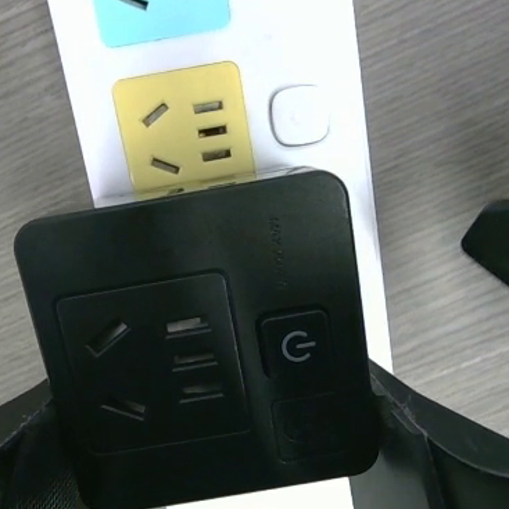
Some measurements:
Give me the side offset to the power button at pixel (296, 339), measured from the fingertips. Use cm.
Right by 1.3cm
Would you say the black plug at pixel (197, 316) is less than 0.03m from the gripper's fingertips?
No
